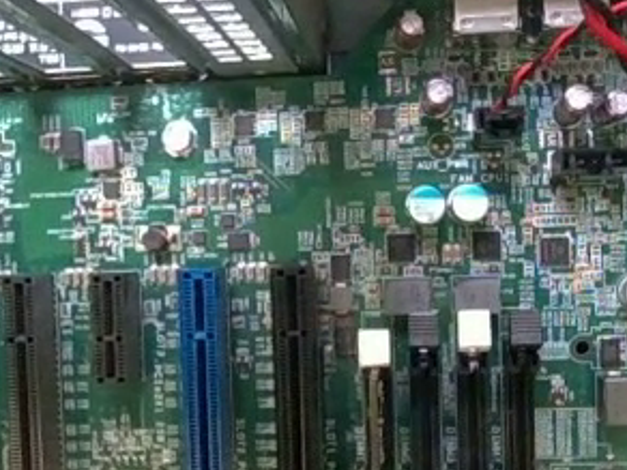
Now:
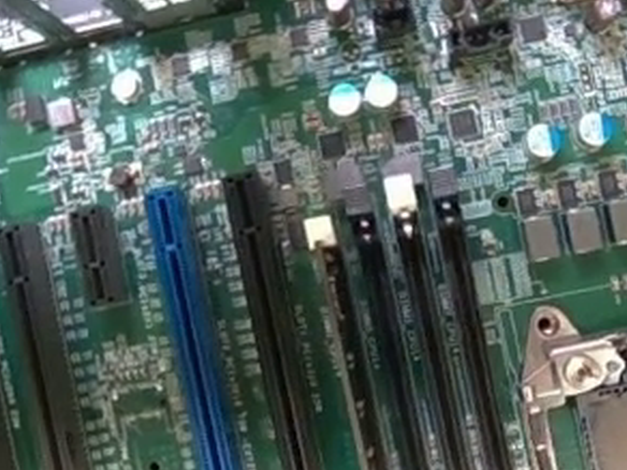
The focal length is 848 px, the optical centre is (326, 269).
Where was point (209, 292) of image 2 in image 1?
[233, 387]
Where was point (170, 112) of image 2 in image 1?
[224, 175]
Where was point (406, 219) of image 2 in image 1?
[474, 357]
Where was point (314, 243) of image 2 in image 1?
[367, 364]
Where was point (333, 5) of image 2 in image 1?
[434, 95]
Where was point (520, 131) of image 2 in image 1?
[617, 273]
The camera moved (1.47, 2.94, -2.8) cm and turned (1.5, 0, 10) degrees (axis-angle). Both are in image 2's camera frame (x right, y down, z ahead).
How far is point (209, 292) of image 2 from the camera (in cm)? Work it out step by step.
Match in image 1: (233, 387)
Lens distortion: small
Without the rotation = (233, 387) rotated by (-1.5, 0, -10) degrees = (257, 424)
Disparity in y = 424 - 292 = 132 px
Pixels from centre = 424 - 269 = 155 px
Depth = (focal length * move down - pixels from centre * move ahead) / disparity = (848 * 2.94 - 155 * (-2.8)) / 132 = (2493.12 - (-434)) / 132 = 2927.12 / 132 = 22.2 cm
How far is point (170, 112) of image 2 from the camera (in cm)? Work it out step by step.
Match in image 1: (224, 175)
Lens distortion: small
Without the rotation = (224, 175) rotated by (-1.5, 0, -10) degrees = (211, 216)
Disparity in y = 216 - 112 = 104 px
Pixels from centre = 216 - 269 = -53 px
Depth = (focal length * move down - pixels from centre * move ahead) / disparity = (848 * 2.94 - (-53) * (-2.8)) / 104 = (2493.12 - 148.4) / 104 = 2344.72 / 104 = 22.5 cm
